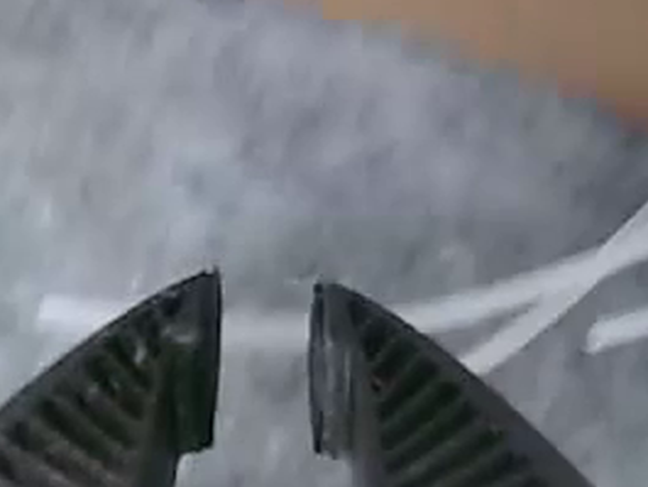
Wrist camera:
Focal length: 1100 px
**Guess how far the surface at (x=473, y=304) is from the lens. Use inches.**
~6.2 in

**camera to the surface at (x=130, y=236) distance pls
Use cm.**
~15.3 cm

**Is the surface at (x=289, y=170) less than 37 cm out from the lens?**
yes

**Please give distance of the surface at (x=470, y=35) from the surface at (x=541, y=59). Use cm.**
~1.0 cm

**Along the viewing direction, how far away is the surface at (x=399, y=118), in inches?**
~6.3 in

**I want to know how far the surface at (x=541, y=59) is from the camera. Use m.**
~0.152 m

